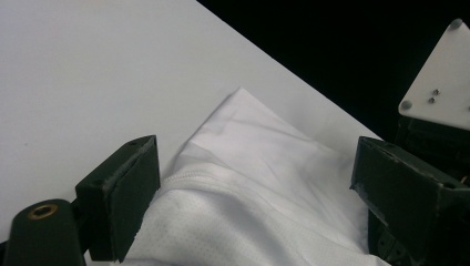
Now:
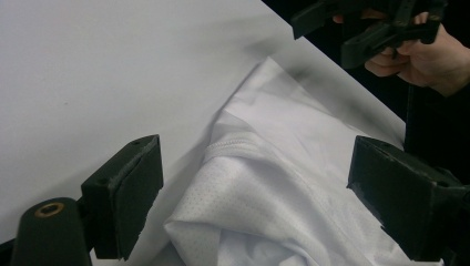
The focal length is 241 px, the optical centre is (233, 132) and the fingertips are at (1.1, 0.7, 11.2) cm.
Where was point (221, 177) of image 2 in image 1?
[172, 211]
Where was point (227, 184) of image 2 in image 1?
[178, 217]
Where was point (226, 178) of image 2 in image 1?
[178, 212]
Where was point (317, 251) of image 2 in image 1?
out of view
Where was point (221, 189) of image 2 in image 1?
[171, 223]
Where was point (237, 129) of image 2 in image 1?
[198, 160]
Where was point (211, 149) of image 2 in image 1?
[166, 182]
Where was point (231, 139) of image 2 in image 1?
[187, 171]
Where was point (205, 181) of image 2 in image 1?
[155, 215]
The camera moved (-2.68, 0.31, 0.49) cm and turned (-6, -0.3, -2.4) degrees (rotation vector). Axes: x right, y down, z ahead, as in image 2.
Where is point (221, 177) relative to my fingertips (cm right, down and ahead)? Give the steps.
Same point in image 1: (172, 211)
Lens distortion: small
Without the rotation = (172, 211) rotated by (6, 0.3, 2.4) degrees = (172, 181)
Disparity in x = 172 - 221 = -49 px
Pixels from centre = 172 - 233 = -61 px
Depth = (focal length * move right - pixels from centre * move ahead) / disparity = (241 * (-2.68) - (-61) * 0.49) / (-49) = (-645.88 - (-29.89)) / (-49) = -615.99 / (-49) = 12.6 cm
Right of the camera = (x - centre x) * depth / focal length = (221 - 233) * 12.6 / 241 = -0.6 cm
Down from the camera = (y - centre y) * depth / focal length = (177 - 132) * 12.6 / 241 = 2.4 cm
From the fingertips = (right, down, depth) - fingertips = (-0.6, 2.4, 12.6) - (1.1, 0.7, 11.2) = (-1.7, 1.7, 1.4) cm
Between the fingers? no
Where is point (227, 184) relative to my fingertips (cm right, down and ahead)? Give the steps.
Same point in image 1: (178, 217)
Lens distortion: small
Without the rotation = (178, 217) rotated by (6, 0.3, 2.4) degrees = (178, 187)
Disparity in x = 178 - 227 = -49 px
Pixels from centre = 178 - 233 = -55 px
Depth = (focal length * move right - pixels from centre * move ahead) / disparity = (241 * (-2.68) - (-55) * 0.49) / (-49) = (-645.88 - (-26.95)) / (-49) = -618.93 / (-49) = 12.6 cm
Right of the camera = (x - centre x) * depth / focal length = (227 - 233) * 12.6 / 241 = -0.3 cm
Down from the camera = (y - centre y) * depth / focal length = (184 - 132) * 12.6 / 241 = 2.7 cm
From the fingertips = (right, down, depth) - fingertips = (-0.3, 2.7, 12.6) - (1.1, 0.7, 11.2) = (-1.4, 2.0, 1.4) cm
Between the fingers? no
